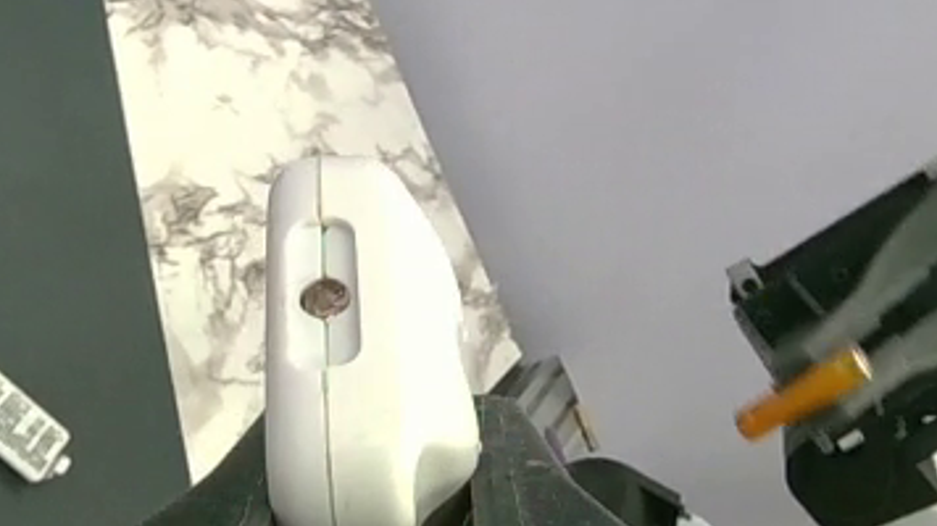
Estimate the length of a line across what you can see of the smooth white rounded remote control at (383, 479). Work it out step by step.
True size: about 2.0 cm
Opposite edges: (269, 479), (467, 479)
Apparent size = 467 - 269 = 198 px
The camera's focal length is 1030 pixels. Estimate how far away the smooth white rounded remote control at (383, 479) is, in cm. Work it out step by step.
Depth = focal length * true size / apparent size = 1030 * 2.0 / 198 = 10.4 cm
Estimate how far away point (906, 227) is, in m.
0.344
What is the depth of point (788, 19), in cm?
74.0
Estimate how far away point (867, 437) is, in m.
0.462
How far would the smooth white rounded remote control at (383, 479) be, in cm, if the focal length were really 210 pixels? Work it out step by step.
Depth = focal length * true size / apparent size = 210 * 2.0 / 198 = 2.1 cm
